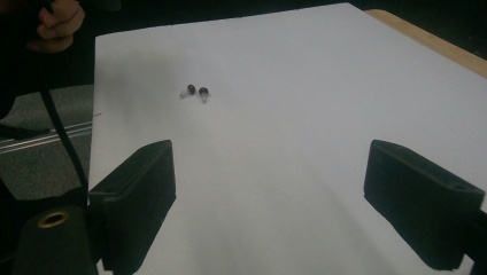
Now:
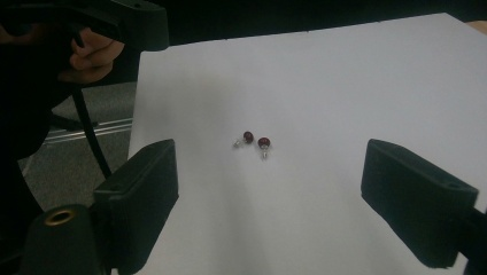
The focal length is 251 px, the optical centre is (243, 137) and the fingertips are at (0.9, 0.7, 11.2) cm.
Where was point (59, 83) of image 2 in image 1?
[24, 51]
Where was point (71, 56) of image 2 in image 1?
[38, 26]
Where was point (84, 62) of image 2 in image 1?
[50, 32]
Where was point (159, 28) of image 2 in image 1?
out of view
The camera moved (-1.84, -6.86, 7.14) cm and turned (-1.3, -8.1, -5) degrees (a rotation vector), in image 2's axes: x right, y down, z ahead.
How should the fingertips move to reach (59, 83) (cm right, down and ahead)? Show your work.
Same point in image 1: (24, 51)
Lens distortion: small
Without the rotation = (24, 51) rotated by (1.3, 8.1, 5) degrees = (86, 38)
Parallax in y = 38 − 83 = -45 px
Pixels from centre = 38 − 137 = -99 px
Depth = (focal length × move down − pixels from centre × move ahead) / parallax = (251 × (-6.86) − (-99) × 7.14) / (-45) = (-1721.86 − (-706.86)) / (-45) = -1015 / (-45) = 22.6 cm
Right of the camera ≈ -16.7 cm
Down from the camera ≈ -4.9 cm
From the fingertips = (right, down, depth) − fingertips = (-16.7, -4.9, 22.6) − (0.9, 0.7, 11.2) = (-17.6, -5.6, 11.4) cm
Between the fingers? no
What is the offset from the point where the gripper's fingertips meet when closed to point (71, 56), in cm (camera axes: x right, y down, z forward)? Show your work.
Same point in image 1: (38, 26)
Lens distortion: small
Without the rotation = (38, 26) rotated by (1.3, 8.1, 5) degrees = (99, 15)
Parallax in y = 15 − 56 = -41 px
Pixels from centre = 15 − 137 = -122 px
Depth = (focal length × move down − pixels from centre × move ahead) / parallax = (251 × (-6.86) − (-122) × 7.14) / (-41) = (-1721.86 − (-871.08)) / (-41) = -850.78 / (-41) = 20.8 cm
Right of the camera ≈ -14.4 cm
Down from the camera ≈ -6.8 cm
From the fingertips = (right, down, depth) − fingertips = (-14.4, -6.8, 20.8) − (0.9, 0.7, 11.2) = (-15.3, -7.5, 9.6) cm
Between the fingers? no
